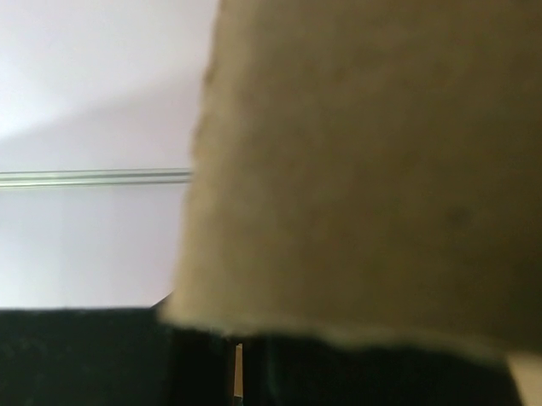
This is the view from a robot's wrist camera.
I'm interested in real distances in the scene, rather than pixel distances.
Between point (96,299) and point (176,190), how far is it?
Answer:
It's about 31.0 centimetres.
camera to point (4,236) distance pls
Answer:
Point (4,236) sits about 78.7 centimetres away.
Say the depth of point (176,190).
Answer:
The depth is 88.7 centimetres.
Q: distance between point (132,100) and point (8,221)?
Answer:
I get 49.9 centimetres.
Tell me the distance from the camera to point (171,35).
Answer:
Point (171,35) sits about 43.7 centimetres away.
Point (8,221) and point (132,100): which one is nearer to the camera?
Answer:
Point (132,100) is closest.
